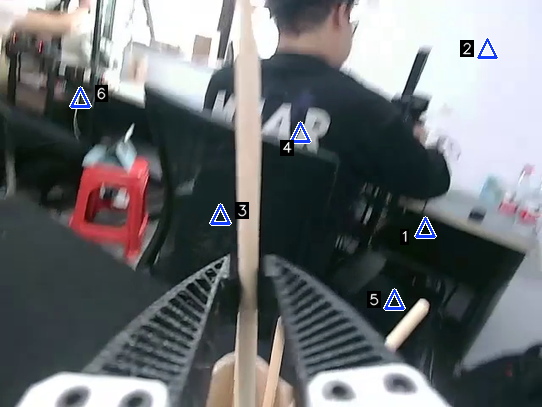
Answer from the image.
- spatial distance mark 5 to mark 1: 1.5 feet
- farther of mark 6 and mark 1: mark 6
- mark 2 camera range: 5.3 feet
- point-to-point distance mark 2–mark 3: 4.8 feet
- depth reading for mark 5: 3.3 feet
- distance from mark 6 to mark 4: 4.8 feet
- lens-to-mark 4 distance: 2.3 feet
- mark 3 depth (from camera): 2.6 feet
